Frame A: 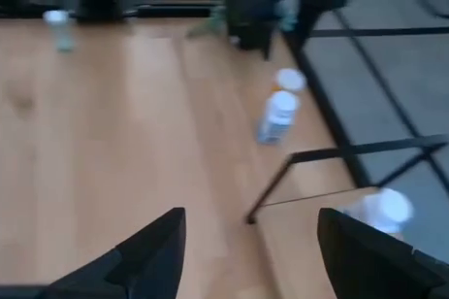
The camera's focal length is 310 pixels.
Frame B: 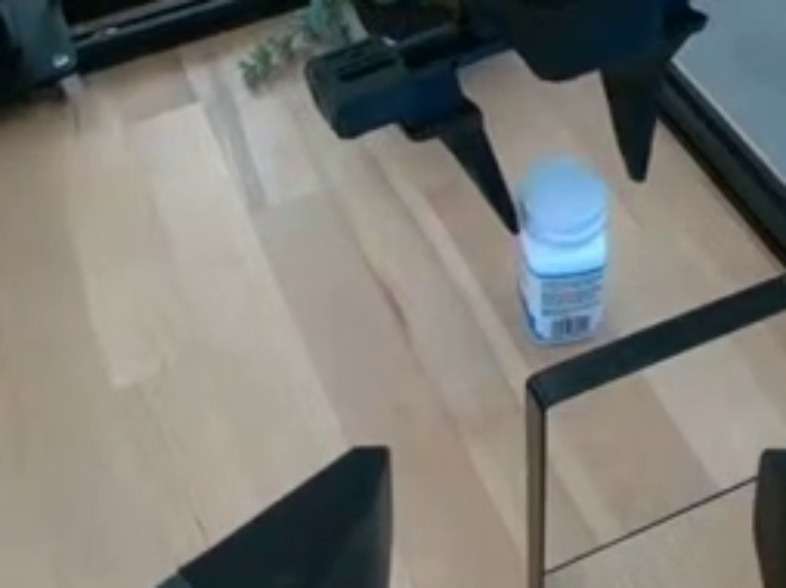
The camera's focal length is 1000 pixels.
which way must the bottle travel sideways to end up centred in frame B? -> Left
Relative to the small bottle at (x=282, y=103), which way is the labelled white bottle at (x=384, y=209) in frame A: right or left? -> Right
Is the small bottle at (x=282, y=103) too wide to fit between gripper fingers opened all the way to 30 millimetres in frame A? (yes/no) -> Yes
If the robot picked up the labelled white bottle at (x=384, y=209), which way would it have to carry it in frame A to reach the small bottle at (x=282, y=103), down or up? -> Up
